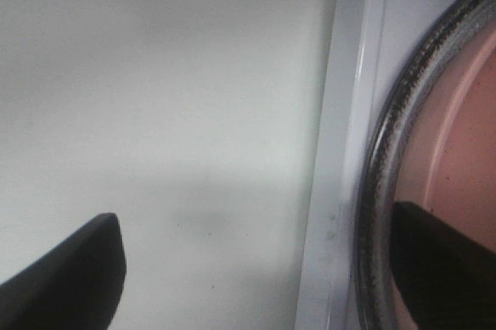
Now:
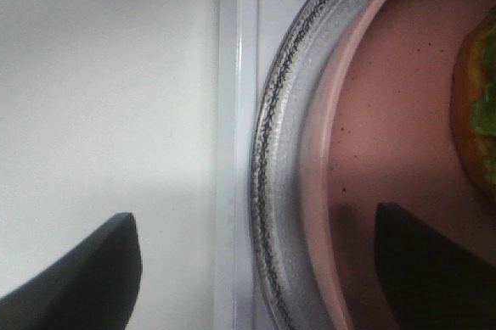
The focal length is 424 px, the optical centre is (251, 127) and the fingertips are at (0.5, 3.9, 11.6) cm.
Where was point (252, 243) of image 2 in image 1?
[355, 259]
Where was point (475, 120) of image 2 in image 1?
out of view
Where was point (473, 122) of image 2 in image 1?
out of view
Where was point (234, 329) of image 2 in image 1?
out of view
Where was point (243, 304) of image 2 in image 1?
[336, 314]
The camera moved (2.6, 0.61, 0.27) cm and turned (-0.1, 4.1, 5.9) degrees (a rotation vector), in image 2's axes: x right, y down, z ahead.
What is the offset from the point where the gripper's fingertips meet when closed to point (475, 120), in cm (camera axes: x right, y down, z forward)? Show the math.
Match in image 1: out of view, so can't triangulate
Depth ≈ 18.2 cm
Right of the camera = (x − centre x) × depth / focal length = (475 − 251) × 18.2 / 424 = 9.6 cm
Down from the camera = (y − centre y) × depth / focal length = (120 − 127) × 18.2 / 424 = -0.3 cm
From the fingertips = (right, down, depth) − fingertips = (9.6, -0.3, 18.2) − (0.5, 3.9, 11.6) = (9.1, -4.2, 6.6) cm
If I closed now, would that point be between the fingertips? no
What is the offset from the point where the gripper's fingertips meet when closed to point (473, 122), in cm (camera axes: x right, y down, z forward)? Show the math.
Match in image 1: out of view, so can't triangulate
Depth ≈ 18.2 cm
Right of the camera = (x − centre x) × depth / focal length = (473 − 251) × 18.2 / 424 = 9.5 cm
Down from the camera = (y − centre y) × depth / focal length = (122 − 127) × 18.2 / 424 = -0.2 cm
From the fingertips = (right, down, depth) − fingertips = (9.5, -0.2, 18.2) − (0.5, 3.9, 11.6) = (9.0, -4.1, 6.6) cm
If I closed now, would that point be between the fingertips? no
